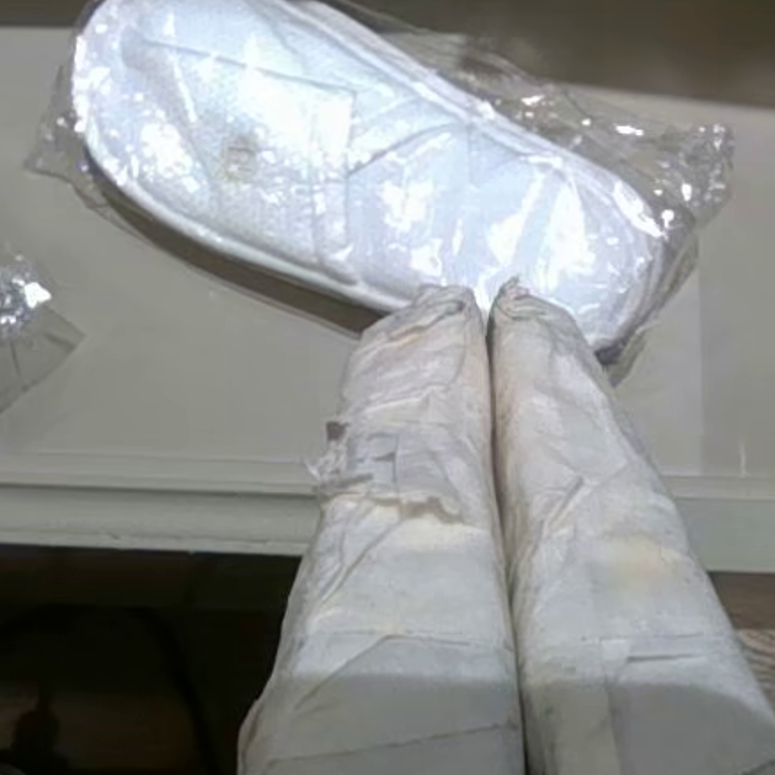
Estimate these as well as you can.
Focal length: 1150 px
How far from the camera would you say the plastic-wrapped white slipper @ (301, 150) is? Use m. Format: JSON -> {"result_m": 0.485}
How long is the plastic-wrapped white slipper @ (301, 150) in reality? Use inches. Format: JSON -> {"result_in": 11.0}
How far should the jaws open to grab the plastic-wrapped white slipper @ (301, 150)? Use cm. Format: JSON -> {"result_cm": 10.8}
